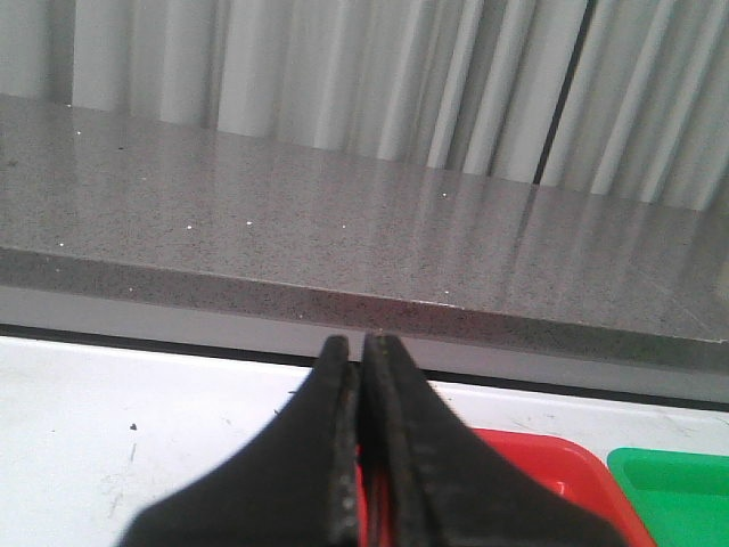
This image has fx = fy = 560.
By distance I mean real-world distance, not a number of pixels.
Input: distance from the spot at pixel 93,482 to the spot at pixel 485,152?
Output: approximately 1000mm
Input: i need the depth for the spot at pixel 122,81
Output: approximately 1131mm
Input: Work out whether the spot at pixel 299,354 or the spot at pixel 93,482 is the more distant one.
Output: the spot at pixel 299,354
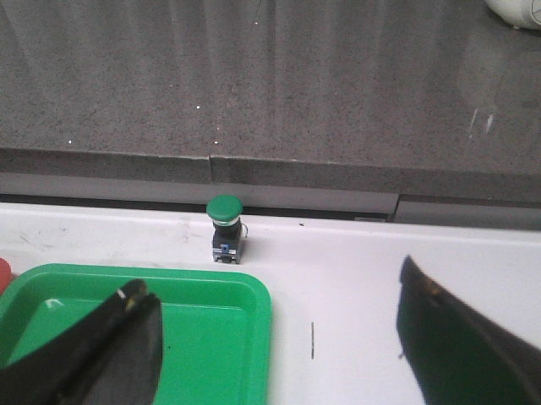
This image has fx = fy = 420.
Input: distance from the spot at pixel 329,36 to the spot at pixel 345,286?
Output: approximately 477mm
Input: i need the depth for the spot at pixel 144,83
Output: approximately 599mm
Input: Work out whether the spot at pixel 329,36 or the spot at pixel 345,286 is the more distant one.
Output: the spot at pixel 329,36
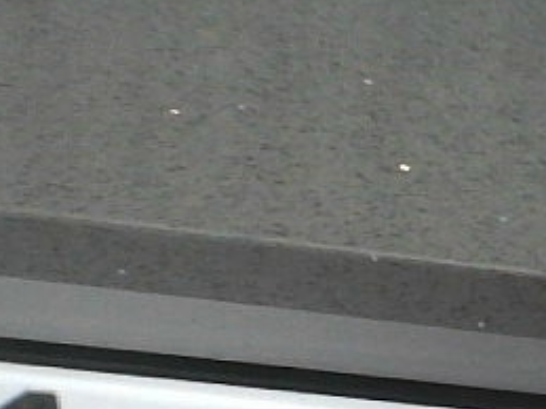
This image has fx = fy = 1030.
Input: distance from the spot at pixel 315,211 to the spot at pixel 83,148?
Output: approximately 124mm
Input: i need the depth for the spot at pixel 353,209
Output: approximately 489mm
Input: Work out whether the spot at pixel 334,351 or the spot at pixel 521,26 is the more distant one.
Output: the spot at pixel 521,26
